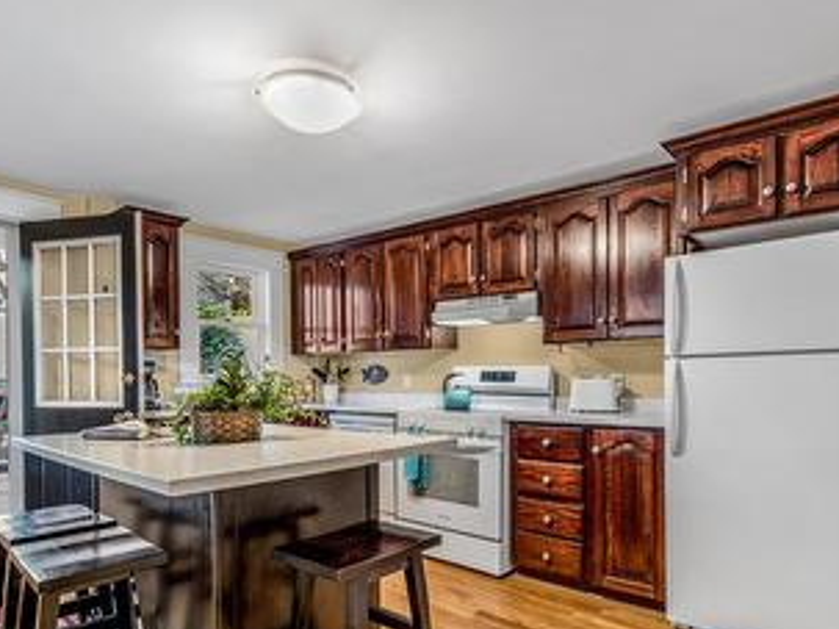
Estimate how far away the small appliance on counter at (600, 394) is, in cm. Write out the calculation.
Edges: (569, 394), (624, 394)
True size ≈ 32.0 cm
Size in the image = 624 − 569 = 55 px
Focal length ≈ 620 px
Distance = focal length × true size / size in the image = 620 × 32.0 / 55 = 360.7 cm
